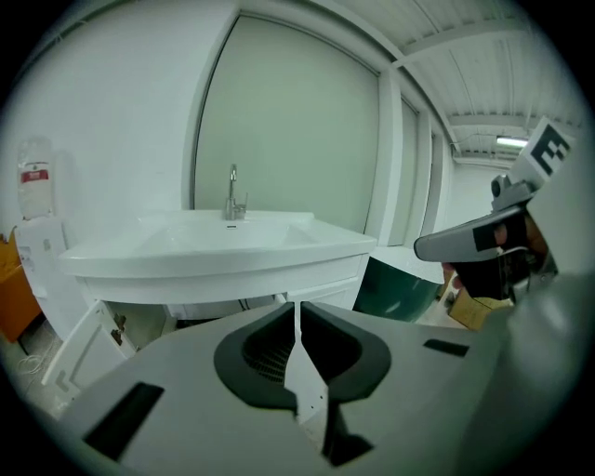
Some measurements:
distance from camera to the spot at column 368, row 210?
(A) 38 centimetres
(B) 134 centimetres
(C) 250 centimetres
(D) 72 centimetres
-> B
Can you measure the sink at pixel column 223, row 237 to the spot at column 295, row 274?
(A) 29 centimetres
(B) 59 centimetres
(C) 84 centimetres
(D) 41 centimetres
-> D
Say the depth of the spot at column 334, row 169.
(A) 104 centimetres
(B) 181 centimetres
-> A
Depth reading at the sink at pixel column 223, row 237?
(A) 60 centimetres
(B) 131 centimetres
-> A
What distance is there between the spot at column 334, row 169 and the spot at column 368, row 210?
(A) 119 centimetres
(B) 239 centimetres
(C) 60 centimetres
-> C
What's the camera's distance to the spot at column 178, row 203?
(A) 57 centimetres
(B) 223 centimetres
(C) 141 centimetres
(D) 89 centimetres
-> A
Is the spot at column 247, row 253 nearer the camera than the spot at column 295, row 274 is?
(A) No
(B) Yes
-> B
Depth estimate for the spot at column 324, row 116, please.
(A) 87 centimetres
(B) 569 centimetres
(C) 304 centimetres
(D) 162 centimetres
-> A
